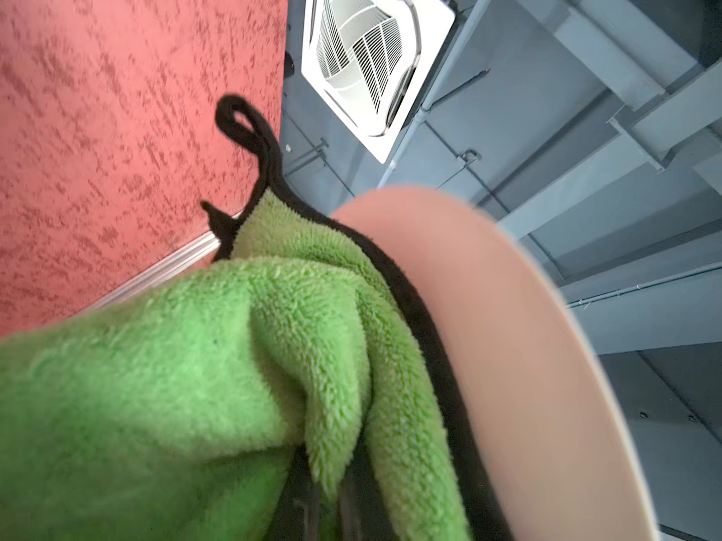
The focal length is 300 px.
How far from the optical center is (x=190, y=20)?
335 millimetres

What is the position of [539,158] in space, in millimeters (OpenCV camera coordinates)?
(1221, -735, 2247)

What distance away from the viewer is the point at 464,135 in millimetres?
2529

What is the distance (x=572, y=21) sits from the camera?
1404mm

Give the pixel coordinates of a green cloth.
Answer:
(181, 374)

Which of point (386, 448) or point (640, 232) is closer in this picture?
point (386, 448)

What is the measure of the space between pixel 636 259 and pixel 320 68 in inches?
93.08

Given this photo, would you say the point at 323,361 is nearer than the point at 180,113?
Yes

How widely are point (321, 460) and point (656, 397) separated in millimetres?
3514

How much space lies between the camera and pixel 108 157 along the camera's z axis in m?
0.39

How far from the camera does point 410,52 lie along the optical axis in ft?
5.20

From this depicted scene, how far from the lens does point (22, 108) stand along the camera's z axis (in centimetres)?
27.7

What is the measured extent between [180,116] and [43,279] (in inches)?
14.35

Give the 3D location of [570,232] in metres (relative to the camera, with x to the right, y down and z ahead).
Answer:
(1.520, -0.264, 2.401)

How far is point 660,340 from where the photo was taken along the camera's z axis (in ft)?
6.09

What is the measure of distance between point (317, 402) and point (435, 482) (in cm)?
3.1

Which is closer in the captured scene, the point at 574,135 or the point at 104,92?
the point at 104,92

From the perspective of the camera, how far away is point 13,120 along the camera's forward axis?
0.28 metres
